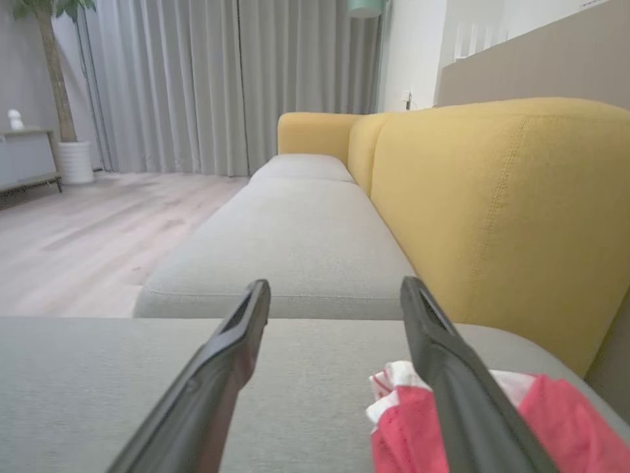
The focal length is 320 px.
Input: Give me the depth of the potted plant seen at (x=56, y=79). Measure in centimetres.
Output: About 274.0 centimetres.
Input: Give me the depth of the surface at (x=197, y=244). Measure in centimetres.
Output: About 72.6 centimetres.
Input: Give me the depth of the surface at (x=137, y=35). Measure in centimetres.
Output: About 320.8 centimetres.
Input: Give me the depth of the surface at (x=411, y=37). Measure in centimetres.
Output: About 208.9 centimetres.
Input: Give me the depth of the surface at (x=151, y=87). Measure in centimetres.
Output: About 334.5 centimetres.
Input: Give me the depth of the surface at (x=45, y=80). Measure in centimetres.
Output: About 275.3 centimetres.
